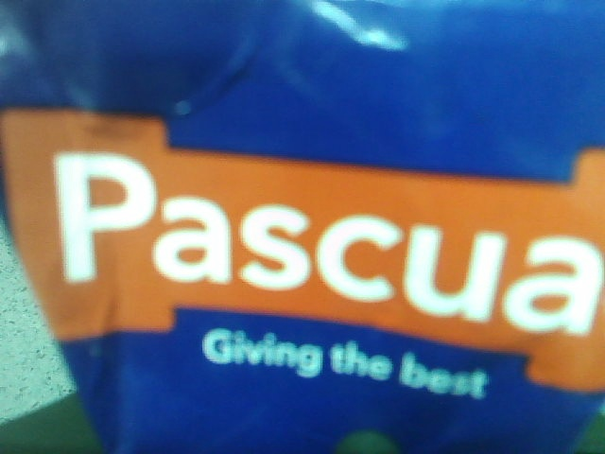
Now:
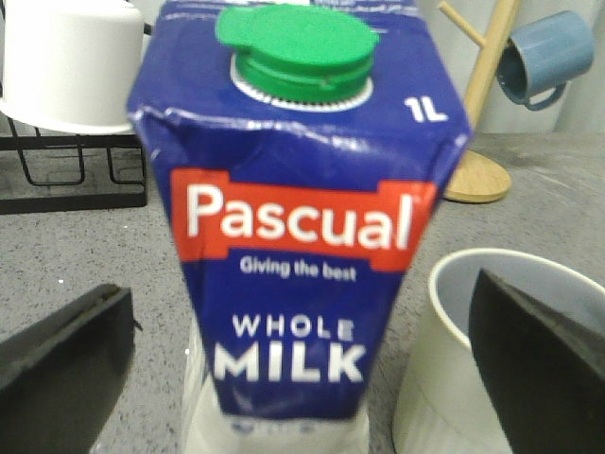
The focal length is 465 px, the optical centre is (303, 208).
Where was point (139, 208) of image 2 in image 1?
hidden
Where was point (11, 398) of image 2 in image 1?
on the gripper
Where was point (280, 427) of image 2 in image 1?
out of view
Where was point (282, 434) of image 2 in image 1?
out of view
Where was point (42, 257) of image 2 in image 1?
hidden
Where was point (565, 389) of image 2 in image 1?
on the gripper
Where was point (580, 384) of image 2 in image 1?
on the gripper
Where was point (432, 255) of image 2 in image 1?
hidden
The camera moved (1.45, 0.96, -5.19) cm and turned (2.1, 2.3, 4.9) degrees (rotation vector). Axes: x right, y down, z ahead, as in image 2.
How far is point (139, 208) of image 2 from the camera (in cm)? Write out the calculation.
Same point in image 1: hidden, so can't triangulate
Estimated depth: about 38.5 cm
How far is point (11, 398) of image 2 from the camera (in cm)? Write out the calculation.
Same point in image 1: it moves with the camera, so can't triangulate
Estimated depth: about 6.8 cm
